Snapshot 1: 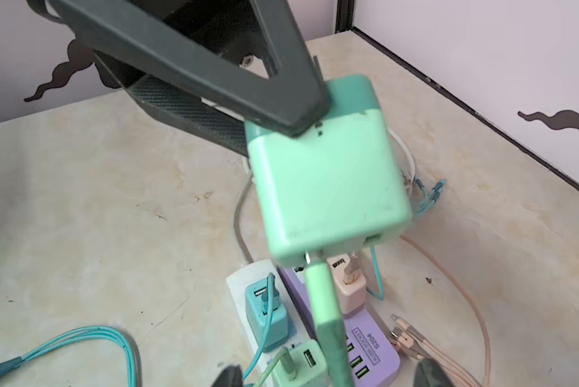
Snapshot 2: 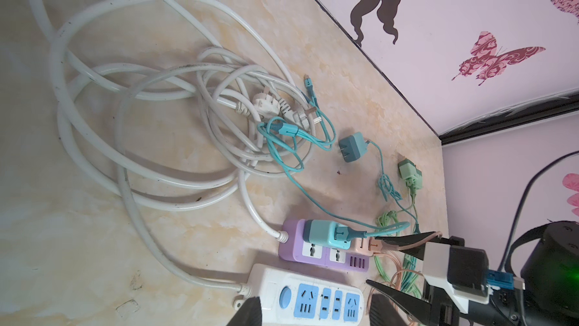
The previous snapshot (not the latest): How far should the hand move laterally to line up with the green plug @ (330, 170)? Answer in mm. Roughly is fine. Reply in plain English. Estimate: 2 millimetres to the right.
